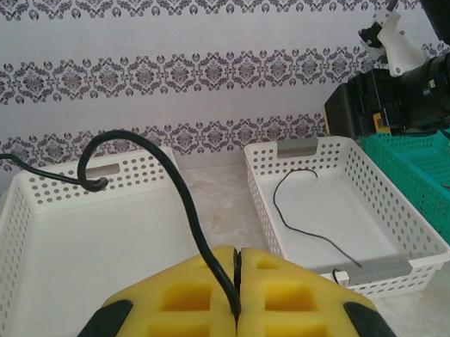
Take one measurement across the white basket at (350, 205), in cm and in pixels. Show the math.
True size ≈ 31.1 cm
Edges: (264, 143), (401, 292)
Apparent size = √((401 − 264)² + (292 − 143)²) = 202 px
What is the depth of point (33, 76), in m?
0.546
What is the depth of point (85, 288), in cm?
45.5
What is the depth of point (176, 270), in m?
0.078
